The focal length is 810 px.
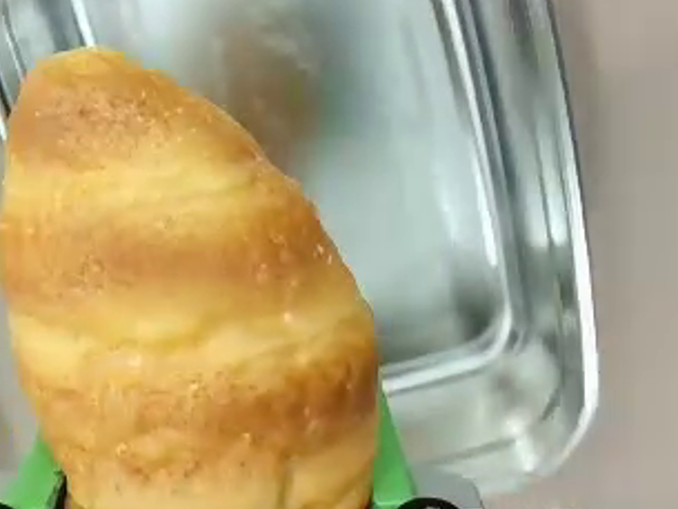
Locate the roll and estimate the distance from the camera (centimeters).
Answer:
(181, 334), 9.8 centimeters

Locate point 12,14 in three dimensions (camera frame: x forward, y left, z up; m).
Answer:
(0.174, 0.077, 0.057)

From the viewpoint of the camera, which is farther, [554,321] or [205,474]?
[554,321]

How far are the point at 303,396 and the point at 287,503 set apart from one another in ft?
0.05

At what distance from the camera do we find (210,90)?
229 mm

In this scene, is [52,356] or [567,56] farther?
[567,56]

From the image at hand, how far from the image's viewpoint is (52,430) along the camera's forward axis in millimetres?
101

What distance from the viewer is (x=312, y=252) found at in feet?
0.36

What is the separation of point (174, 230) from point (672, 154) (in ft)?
0.66

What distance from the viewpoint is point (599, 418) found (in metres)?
0.29

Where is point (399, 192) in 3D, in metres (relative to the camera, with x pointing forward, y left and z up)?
(0.246, -0.019, 0.019)

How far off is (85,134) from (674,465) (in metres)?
0.28

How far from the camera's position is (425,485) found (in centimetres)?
12.1

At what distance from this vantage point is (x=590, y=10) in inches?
8.98

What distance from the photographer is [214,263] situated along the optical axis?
3.89 inches

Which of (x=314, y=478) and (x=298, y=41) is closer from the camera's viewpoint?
(x=314, y=478)

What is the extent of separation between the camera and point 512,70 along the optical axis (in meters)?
0.20
